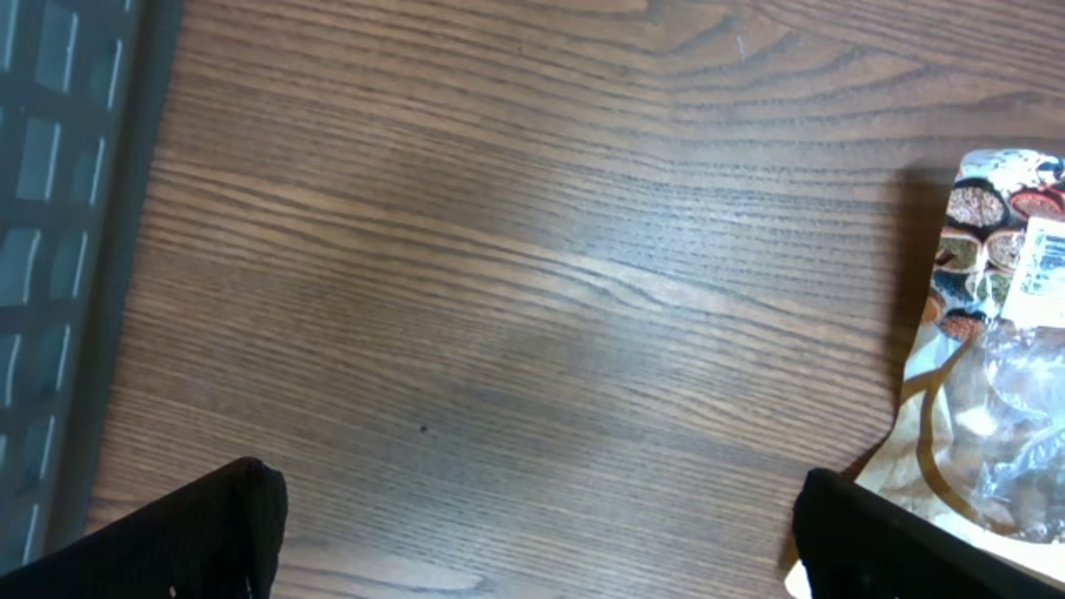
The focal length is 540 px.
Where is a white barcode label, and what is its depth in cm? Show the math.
Position in the image: (1034, 308)
Edge pixels: (1033, 218), (1033, 325)
Span in pixels = 325 - 218 = 107 px
True span ~ 4.1 cm
Depth = focal length * true span / span in pixels = 540 * 4.1 / 107 = 20.7 cm
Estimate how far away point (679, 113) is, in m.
0.247
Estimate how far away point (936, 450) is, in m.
0.235
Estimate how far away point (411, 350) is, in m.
0.255
